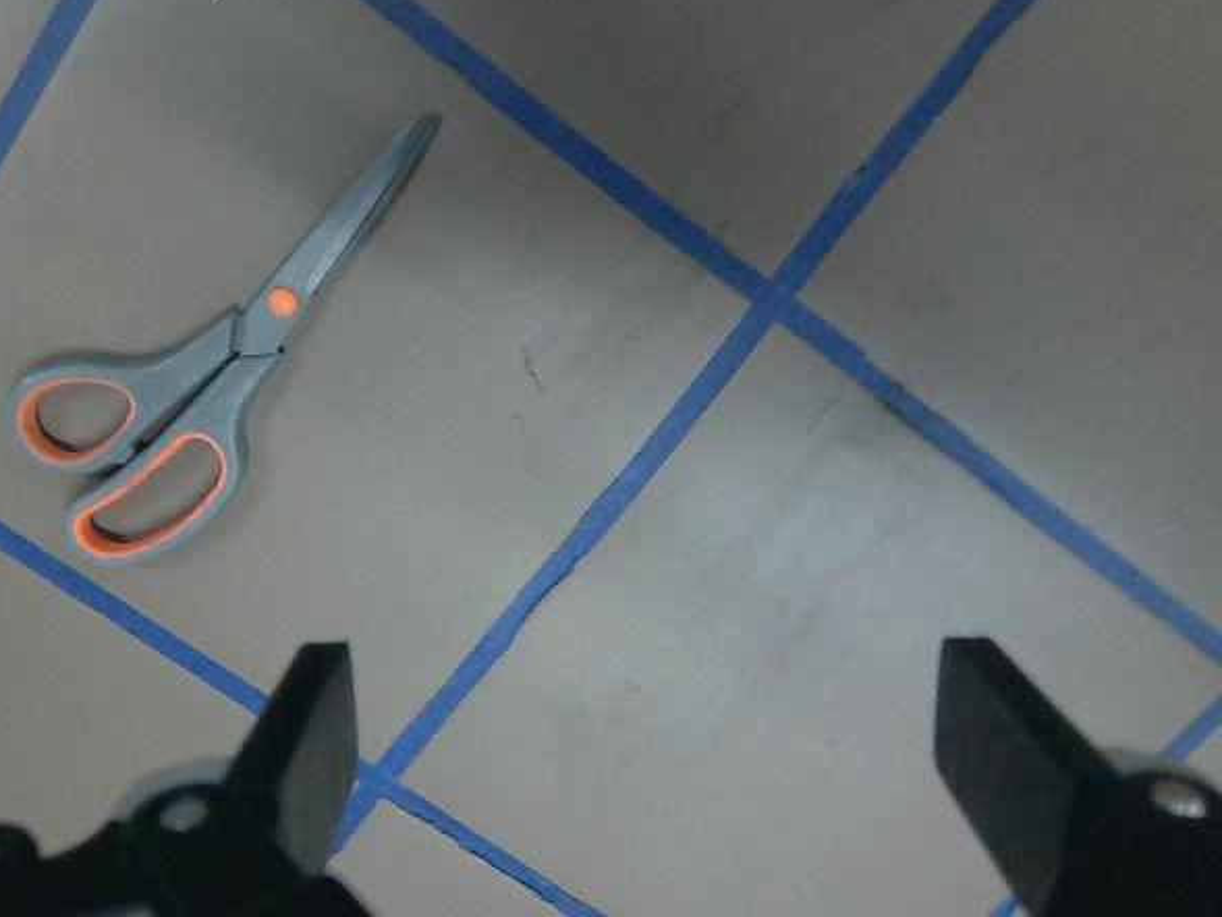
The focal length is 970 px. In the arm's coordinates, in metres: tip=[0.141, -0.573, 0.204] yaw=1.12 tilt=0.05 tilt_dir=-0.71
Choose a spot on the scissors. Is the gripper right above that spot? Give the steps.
Scissors: at (187, 397)
Where the gripper would land: (626, 395)
Offset right in the picture ~ -0.150 m
Offset up in the picture ~ 0.004 m
Picture right, in the arm's axes = (cos(yaw), sin(yaw)) = (cos(1.12), sin(1.12)) = (0.436, 0.900)
Picture up, in the arm's axes = (-sin(yaw), cos(yaw)) = (-0.900, 0.436)
Move = offset right * picture right + offset up * picture up = -0.150 * (0.436, 0.900) + 0.004 * (-0.900, 0.436) = (-0.069, -0.133) m
New position = tip + move = (0.141, -0.573) + (-0.069, -0.133) = (0.072, -0.706) m
Distance to move = sqrt((-0.069)**2 + (-0.133)**2) = 0.150 m
Lined up (within 0.02 m)? 0.150 >= 0.02, so no
